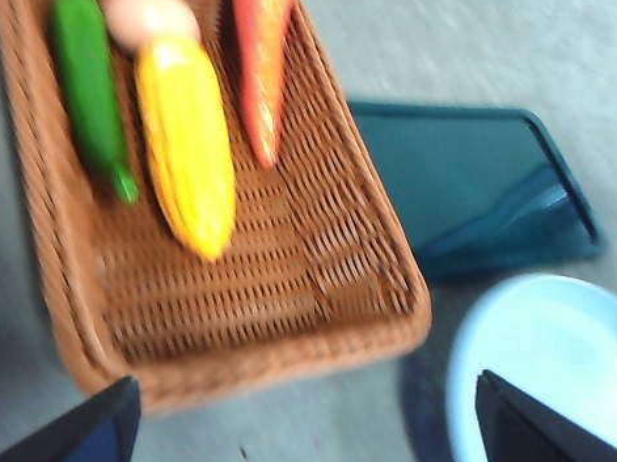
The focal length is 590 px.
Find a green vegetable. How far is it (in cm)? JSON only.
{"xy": [92, 77], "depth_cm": 33.6}
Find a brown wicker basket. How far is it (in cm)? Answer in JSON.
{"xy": [275, 312], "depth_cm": 35.1}
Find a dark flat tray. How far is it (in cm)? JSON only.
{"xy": [470, 182], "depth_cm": 50.9}
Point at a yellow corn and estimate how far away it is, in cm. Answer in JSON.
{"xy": [185, 148], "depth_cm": 32.1}
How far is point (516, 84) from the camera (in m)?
0.63
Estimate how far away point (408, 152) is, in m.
0.49
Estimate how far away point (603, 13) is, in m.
0.83
